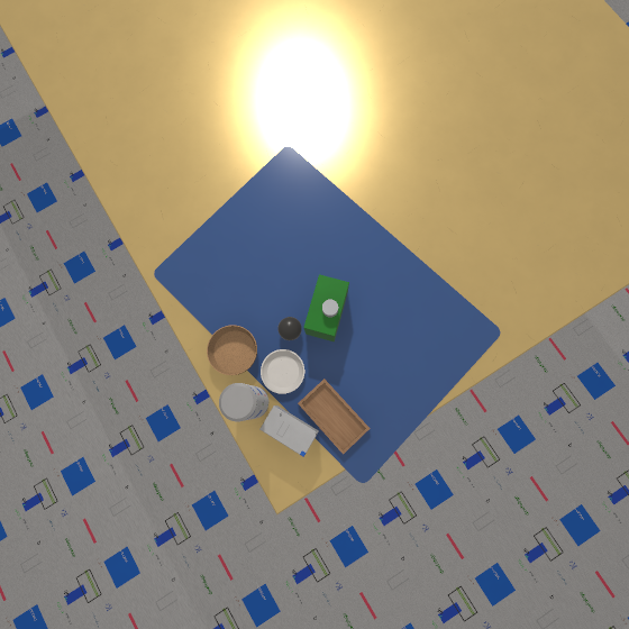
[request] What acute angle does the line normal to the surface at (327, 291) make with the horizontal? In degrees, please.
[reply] 90
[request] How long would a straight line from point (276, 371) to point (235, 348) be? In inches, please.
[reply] 3.2
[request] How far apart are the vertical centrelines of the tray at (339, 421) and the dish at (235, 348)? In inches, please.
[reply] 7.8
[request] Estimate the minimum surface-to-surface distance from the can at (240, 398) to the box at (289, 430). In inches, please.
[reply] 0.4
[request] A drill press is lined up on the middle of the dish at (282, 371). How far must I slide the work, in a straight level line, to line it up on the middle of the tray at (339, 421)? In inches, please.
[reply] 4.4
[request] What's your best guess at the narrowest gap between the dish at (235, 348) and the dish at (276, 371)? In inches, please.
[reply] 0.5
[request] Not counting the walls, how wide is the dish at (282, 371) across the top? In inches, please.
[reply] 2.7
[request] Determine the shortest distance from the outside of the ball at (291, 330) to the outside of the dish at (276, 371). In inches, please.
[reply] 0.6
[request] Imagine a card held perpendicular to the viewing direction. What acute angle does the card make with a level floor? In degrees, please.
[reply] 11
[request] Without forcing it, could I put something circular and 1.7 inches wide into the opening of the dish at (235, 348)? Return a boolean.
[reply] true
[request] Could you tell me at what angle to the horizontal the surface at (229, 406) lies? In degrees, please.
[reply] 0
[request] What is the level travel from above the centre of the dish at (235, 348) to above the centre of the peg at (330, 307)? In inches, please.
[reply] 6.8
